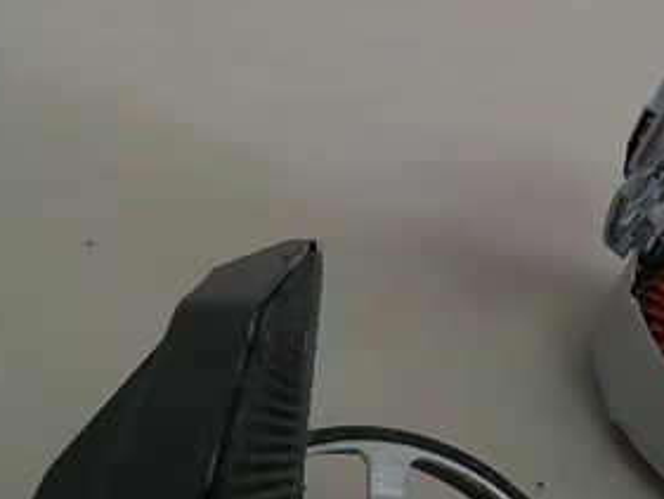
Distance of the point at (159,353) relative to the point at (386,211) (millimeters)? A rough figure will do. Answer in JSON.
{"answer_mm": 195}
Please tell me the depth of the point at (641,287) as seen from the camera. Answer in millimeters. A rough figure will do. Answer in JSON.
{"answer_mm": 227}
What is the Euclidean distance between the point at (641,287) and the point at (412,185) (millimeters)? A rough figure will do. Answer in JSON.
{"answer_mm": 80}
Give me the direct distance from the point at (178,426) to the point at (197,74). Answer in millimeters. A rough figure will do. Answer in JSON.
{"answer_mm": 237}
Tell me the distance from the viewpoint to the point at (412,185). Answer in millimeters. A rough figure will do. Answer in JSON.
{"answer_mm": 280}
